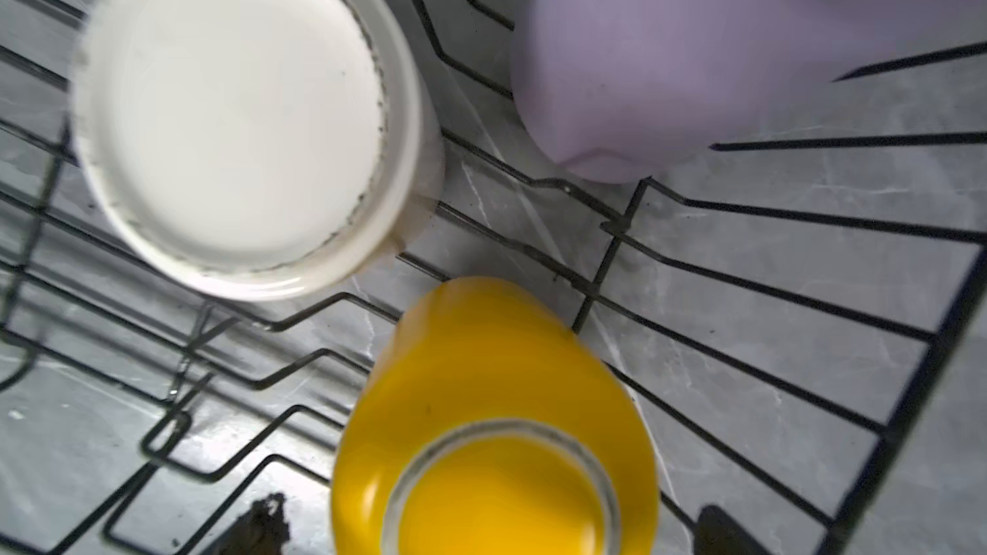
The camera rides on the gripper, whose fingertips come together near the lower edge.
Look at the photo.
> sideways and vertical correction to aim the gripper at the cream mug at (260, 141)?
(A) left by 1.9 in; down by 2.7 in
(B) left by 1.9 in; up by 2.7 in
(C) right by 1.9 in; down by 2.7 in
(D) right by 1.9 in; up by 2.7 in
(B) left by 1.9 in; up by 2.7 in
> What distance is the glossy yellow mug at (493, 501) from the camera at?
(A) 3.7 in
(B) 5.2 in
(A) 3.7 in
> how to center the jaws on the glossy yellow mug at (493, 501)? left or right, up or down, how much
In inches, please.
Right by 0.1 in; up by 0.2 in
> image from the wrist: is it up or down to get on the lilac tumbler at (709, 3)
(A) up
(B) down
(A) up
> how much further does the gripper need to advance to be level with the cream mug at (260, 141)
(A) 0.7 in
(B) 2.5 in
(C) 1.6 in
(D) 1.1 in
(C) 1.6 in
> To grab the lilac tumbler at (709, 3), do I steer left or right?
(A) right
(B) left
(A) right
